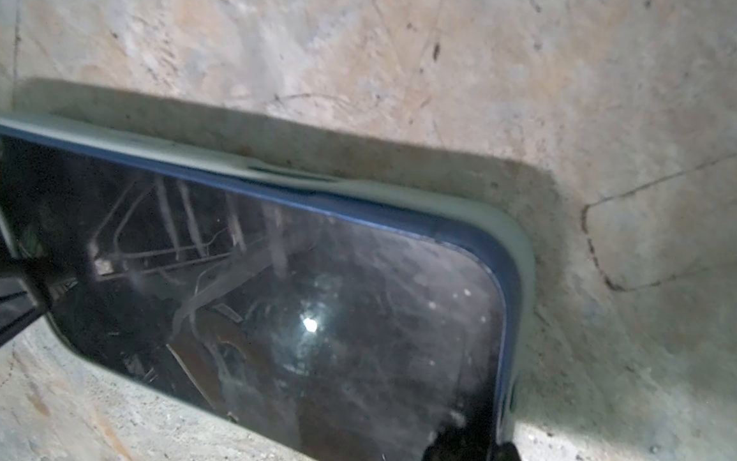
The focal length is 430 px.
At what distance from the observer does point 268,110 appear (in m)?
0.104

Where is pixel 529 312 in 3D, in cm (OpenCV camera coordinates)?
(3.4, 1.6, 8.5)

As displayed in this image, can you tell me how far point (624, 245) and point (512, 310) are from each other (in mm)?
25

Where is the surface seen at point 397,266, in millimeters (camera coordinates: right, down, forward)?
(7, 7, 85)

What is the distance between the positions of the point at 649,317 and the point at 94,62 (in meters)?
0.142

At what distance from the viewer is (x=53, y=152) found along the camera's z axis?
0.124m

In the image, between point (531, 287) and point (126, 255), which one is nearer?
point (531, 287)

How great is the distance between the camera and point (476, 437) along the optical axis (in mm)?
90

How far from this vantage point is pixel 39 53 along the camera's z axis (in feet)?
0.440

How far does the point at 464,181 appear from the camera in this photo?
0.085m

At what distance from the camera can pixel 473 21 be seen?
7.4 centimetres

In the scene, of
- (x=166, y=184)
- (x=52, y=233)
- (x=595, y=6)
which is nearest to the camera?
(x=595, y=6)

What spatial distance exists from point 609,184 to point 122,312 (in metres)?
0.131

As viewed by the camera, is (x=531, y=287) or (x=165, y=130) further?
(x=165, y=130)

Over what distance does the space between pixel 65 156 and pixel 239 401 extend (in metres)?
0.071

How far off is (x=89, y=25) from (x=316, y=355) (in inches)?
3.64

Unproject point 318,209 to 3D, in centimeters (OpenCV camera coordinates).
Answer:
(-0.9, -0.4, 9.0)

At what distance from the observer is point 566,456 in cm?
9.7

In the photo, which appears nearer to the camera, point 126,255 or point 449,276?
point 449,276

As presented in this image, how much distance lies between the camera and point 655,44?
6.0 cm

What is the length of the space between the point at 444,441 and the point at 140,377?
3.87 inches

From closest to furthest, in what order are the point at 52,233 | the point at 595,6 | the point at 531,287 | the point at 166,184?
the point at 595,6, the point at 531,287, the point at 166,184, the point at 52,233

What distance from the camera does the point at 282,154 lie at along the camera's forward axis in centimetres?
10.7
